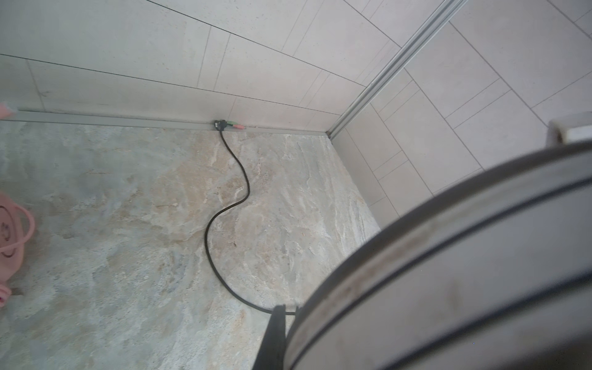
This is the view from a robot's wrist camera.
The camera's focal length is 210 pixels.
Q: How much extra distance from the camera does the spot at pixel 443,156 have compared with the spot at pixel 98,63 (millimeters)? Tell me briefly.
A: 278 millimetres more distance.
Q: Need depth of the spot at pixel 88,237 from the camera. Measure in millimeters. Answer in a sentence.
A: It's about 293 millimetres away.
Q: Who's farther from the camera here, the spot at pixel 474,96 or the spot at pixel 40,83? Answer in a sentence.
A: The spot at pixel 474,96, it's more distant.
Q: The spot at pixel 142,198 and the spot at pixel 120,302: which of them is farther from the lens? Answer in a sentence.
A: The more distant is the spot at pixel 142,198.
